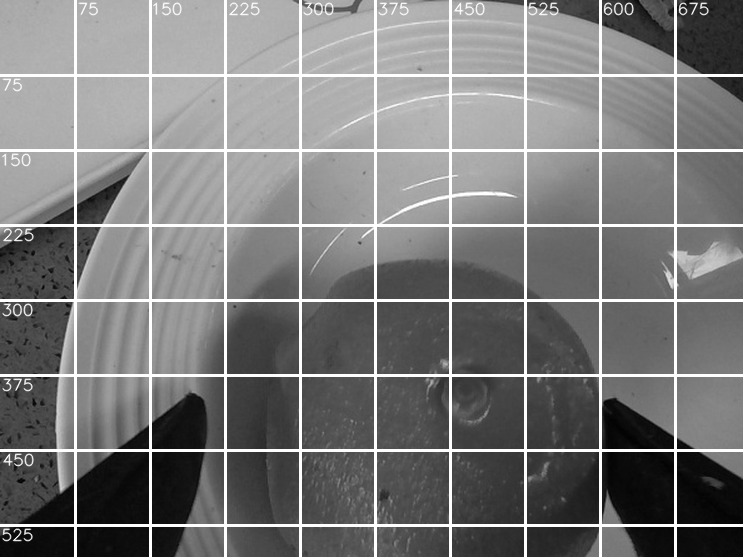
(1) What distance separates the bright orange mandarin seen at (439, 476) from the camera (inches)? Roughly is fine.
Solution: 3 inches
